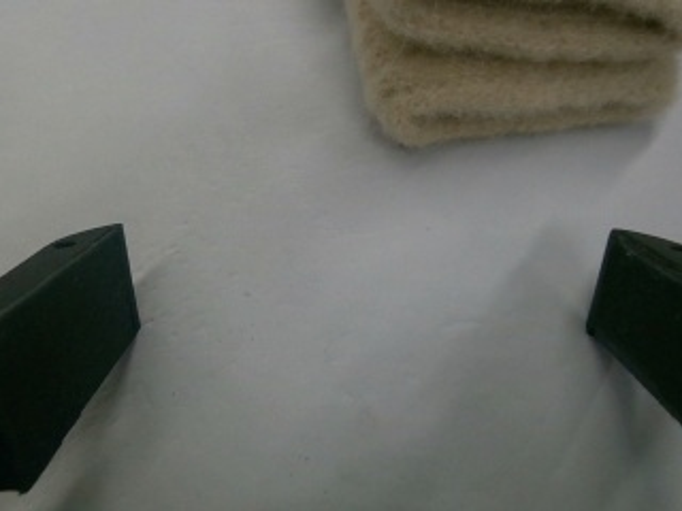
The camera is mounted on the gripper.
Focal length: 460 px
The estimated depth of the gloves at (531, 64) from the camera is eleven centimetres.
The estimated distance from the point at (299, 237) to the gloves at (531, 64) is seven centimetres.
Checking the point at (101, 45) against the point at (655, 43), the farther from the camera turns out to be the point at (101, 45).
